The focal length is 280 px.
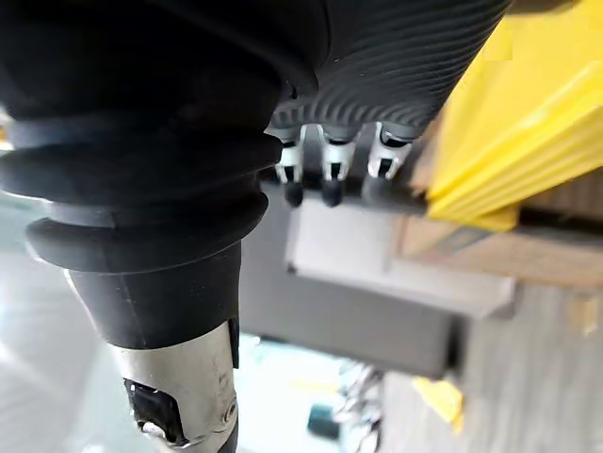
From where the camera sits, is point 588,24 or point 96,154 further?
point 588,24

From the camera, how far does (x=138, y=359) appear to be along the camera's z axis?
72 millimetres

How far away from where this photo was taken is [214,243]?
6.1 centimetres

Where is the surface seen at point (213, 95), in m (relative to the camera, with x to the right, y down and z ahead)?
(-0.014, -0.024, 0.049)

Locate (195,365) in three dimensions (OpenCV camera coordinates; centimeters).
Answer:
(-2.7, 3.5, 7.7)

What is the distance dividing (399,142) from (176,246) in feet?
0.391

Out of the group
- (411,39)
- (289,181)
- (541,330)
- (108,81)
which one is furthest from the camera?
(541,330)

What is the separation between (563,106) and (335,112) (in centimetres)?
10.6

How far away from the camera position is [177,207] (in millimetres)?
56

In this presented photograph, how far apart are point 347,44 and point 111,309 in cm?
8.2

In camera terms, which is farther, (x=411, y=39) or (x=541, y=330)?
(x=541, y=330)

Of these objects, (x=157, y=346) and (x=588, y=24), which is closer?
(x=157, y=346)

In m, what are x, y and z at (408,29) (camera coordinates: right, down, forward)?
(0.026, -0.047, 0.064)

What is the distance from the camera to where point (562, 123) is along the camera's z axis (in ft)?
0.417

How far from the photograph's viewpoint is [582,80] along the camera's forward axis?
11.0 centimetres

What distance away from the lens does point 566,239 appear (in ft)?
1.093

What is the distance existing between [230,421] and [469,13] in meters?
0.129

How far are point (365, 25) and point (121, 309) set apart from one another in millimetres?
83

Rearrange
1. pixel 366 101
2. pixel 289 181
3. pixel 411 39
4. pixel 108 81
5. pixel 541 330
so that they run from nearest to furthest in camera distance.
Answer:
pixel 108 81, pixel 411 39, pixel 366 101, pixel 289 181, pixel 541 330

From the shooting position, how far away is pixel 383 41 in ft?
0.220

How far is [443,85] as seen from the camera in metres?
0.086

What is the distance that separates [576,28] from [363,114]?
96mm

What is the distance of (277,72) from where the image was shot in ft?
0.186
